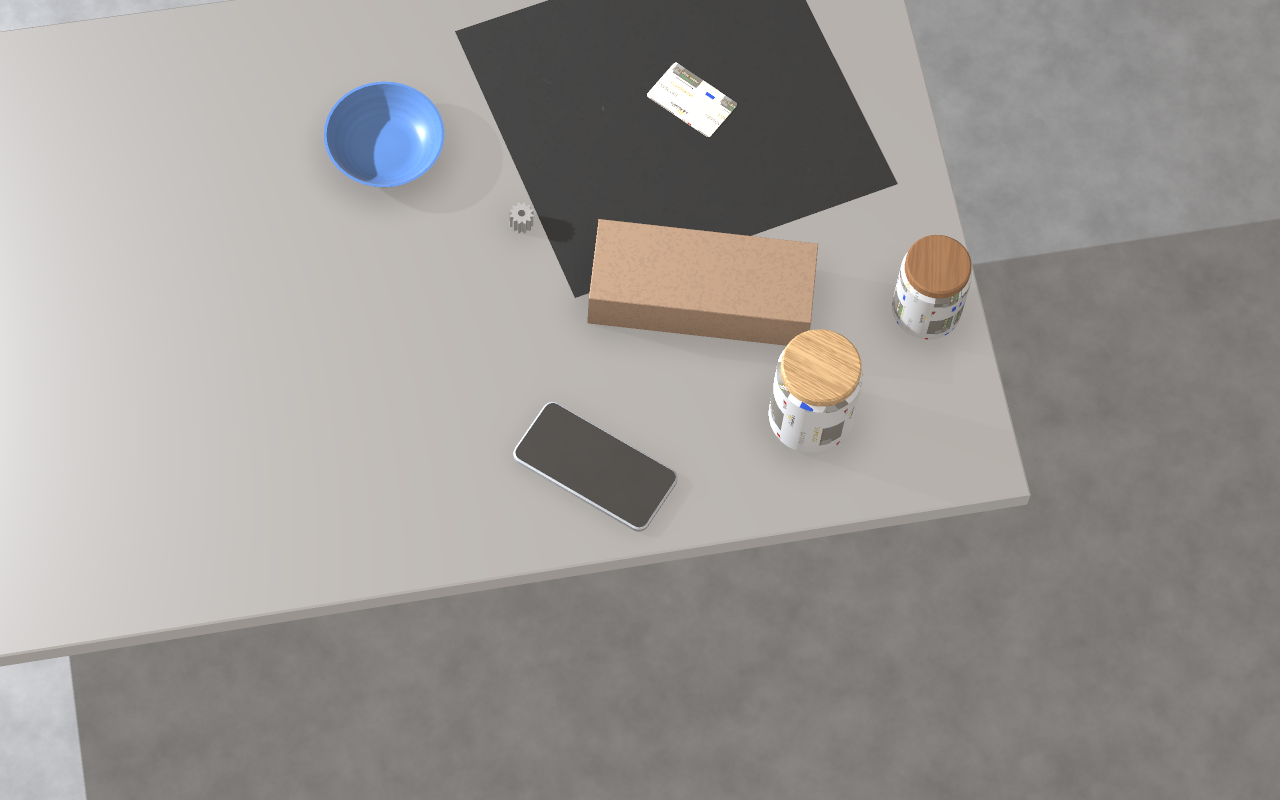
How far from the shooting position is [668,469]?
337.9 centimetres

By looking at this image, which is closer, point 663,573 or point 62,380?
point 62,380

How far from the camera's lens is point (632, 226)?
343.6 cm

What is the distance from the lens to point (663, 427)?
3.407 m

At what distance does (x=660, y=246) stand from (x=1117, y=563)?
2.937ft

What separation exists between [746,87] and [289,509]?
0.697 m

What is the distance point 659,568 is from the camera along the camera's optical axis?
399.2 centimetres

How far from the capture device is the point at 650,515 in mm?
3357

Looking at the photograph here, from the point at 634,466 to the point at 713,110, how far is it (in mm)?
436

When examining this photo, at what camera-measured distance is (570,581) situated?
3980 mm

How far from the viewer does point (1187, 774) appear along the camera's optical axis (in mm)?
3910

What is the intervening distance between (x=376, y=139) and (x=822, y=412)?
1.964 feet

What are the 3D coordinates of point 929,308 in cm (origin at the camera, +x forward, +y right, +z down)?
(339.0, 30.0, -9.5)

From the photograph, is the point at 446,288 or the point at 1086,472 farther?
the point at 1086,472

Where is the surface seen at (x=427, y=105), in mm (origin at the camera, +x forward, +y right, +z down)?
(3522, -229, -317)

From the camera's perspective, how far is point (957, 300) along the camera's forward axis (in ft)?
11.109

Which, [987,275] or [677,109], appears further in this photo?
[987,275]
